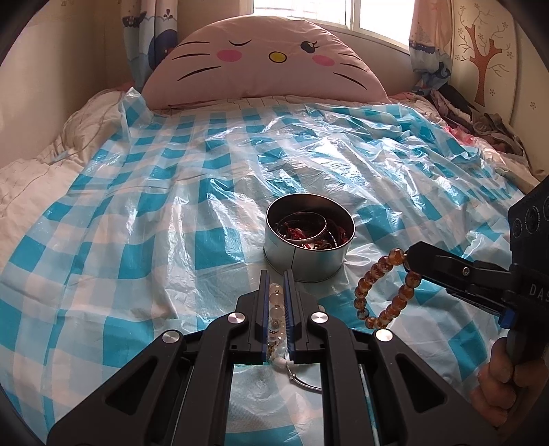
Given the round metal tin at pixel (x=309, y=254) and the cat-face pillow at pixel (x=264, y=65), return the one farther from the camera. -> The cat-face pillow.
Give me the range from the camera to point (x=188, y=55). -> 59.2 centimeters.
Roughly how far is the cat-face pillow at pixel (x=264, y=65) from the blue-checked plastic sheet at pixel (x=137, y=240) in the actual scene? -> 80.2 centimeters.
